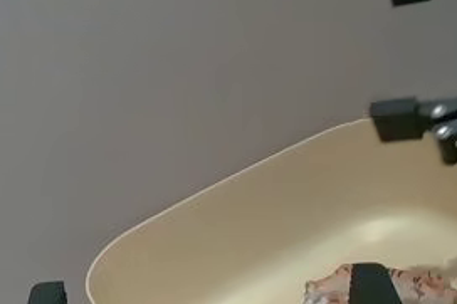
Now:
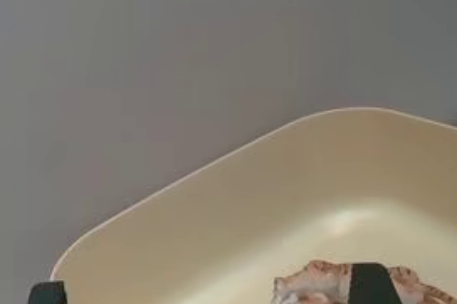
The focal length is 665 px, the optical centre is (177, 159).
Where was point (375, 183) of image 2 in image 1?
[407, 191]
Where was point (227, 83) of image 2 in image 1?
[259, 91]
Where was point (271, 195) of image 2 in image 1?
[303, 202]
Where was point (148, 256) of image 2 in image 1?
[182, 259]
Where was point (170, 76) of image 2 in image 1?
[203, 85]
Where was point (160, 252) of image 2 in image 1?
[194, 256]
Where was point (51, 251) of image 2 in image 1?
[88, 252]
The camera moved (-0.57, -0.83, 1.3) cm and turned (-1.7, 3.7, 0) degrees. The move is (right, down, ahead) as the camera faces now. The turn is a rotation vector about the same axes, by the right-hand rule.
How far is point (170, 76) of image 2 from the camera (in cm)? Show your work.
Match in image 1: (203, 85)
Lens distortion: small
Without the rotation = (203, 85) rotated by (1.7, -3.7, 0) degrees = (160, 65)
Shift in y = 65 - 76 = -11 px
Pixels from centre = 65 - 159 = -94 px
Depth = (focal length * move down - pixels from centre * move ahead) / shift = (665 * (-0.83) - (-94) * 1.3) / (-11) = (-551.95 - (-122.2)) / (-11) = -429.75 / (-11) = 39.1 cm
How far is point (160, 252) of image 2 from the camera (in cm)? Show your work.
Match in image 1: (194, 256)
Lens distortion: small
Without the rotation = (194, 256) rotated by (1.7, -3.7, 0) degrees = (151, 236)
Shift in y = 236 - 252 = -16 px
Pixels from centre = 236 - 159 = 77 px
Depth = (focal length * move down - pixels from centre * move ahead) / shift = (665 * (-0.83) - 77 * 1.3) / (-16) = (-551.95 - 100.1) / (-16) = -652.05 / (-16) = 40.8 cm
